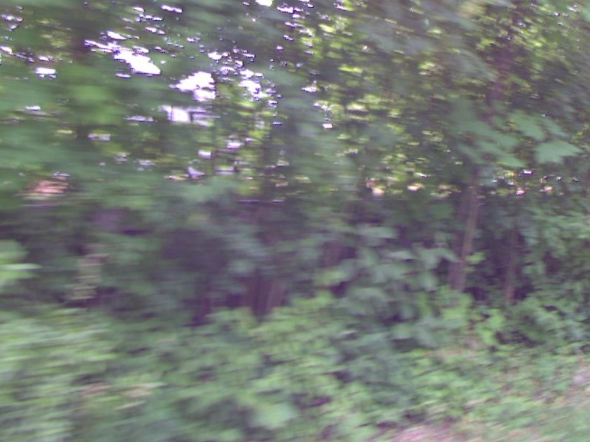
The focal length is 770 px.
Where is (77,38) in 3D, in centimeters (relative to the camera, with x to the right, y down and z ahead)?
(-110, -88, 382)

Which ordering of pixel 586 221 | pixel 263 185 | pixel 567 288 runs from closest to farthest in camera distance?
pixel 263 185 → pixel 586 221 → pixel 567 288

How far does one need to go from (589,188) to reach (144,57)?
426cm

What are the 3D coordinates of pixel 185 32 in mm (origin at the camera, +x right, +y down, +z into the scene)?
(-453, -748, 3129)

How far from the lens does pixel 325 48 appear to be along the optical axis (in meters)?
4.04

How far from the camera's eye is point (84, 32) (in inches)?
125

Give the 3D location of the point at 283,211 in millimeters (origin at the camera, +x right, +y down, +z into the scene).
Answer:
(-62, -49, 3963)

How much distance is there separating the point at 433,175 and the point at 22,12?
3.00m

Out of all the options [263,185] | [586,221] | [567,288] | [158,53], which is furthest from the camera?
[567,288]

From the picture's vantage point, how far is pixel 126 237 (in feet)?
10.7

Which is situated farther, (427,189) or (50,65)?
(427,189)

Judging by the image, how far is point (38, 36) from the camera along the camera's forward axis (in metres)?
3.09

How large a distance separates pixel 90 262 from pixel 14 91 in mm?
1453

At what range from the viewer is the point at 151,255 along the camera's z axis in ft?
13.0

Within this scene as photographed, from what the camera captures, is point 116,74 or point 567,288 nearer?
point 116,74

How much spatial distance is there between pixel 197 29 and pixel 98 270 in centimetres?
187

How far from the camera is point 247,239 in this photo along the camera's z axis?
13.1ft

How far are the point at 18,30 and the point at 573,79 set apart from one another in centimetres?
397

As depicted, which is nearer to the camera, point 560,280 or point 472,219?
point 472,219

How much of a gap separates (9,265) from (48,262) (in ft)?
0.77

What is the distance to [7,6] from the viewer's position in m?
2.87

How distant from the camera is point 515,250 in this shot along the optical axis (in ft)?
18.3

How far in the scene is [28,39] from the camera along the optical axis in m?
2.73
